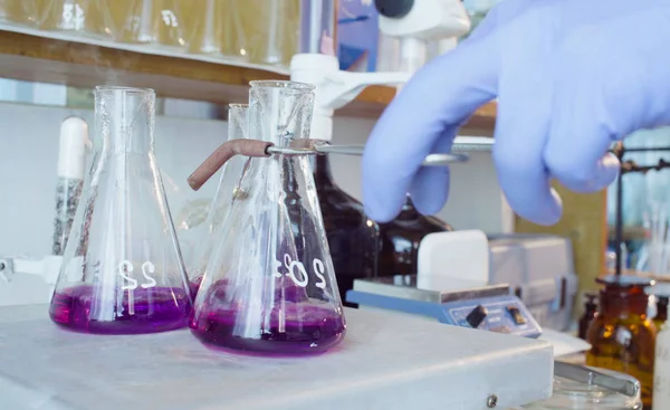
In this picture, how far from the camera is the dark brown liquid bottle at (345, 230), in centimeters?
The dark brown liquid bottle at (345, 230) sits about 98.9 cm away.

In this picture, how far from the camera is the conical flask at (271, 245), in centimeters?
The conical flask at (271, 245) sits about 69.8 cm away.

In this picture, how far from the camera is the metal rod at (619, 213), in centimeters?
The metal rod at (619, 213) sits about 123.0 cm away.

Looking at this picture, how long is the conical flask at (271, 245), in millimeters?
I'd put the conical flask at (271, 245) at 155 mm.

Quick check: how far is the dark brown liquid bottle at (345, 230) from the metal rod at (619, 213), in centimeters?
approx 36.8 cm

